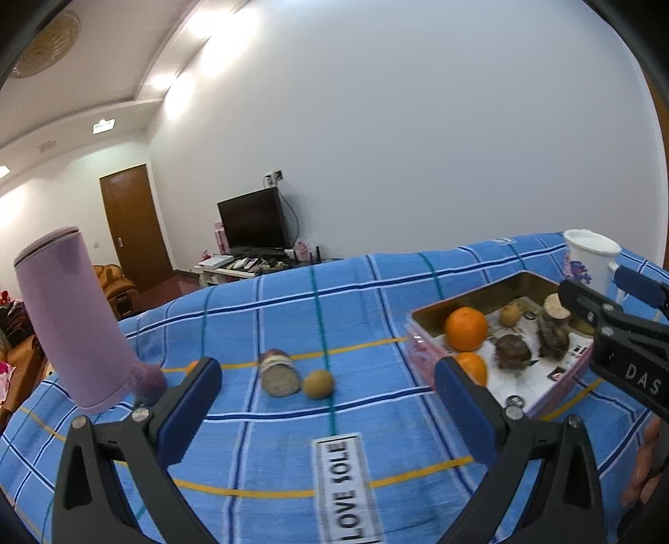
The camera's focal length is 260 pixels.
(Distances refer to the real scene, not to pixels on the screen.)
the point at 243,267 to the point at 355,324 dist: 1725 millimetres
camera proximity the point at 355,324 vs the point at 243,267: the point at 355,324
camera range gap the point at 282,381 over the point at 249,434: 37 millimetres
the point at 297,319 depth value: 309 millimetres
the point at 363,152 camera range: 1274 millimetres
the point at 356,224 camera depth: 1504 millimetres
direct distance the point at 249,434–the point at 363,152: 1421 millimetres
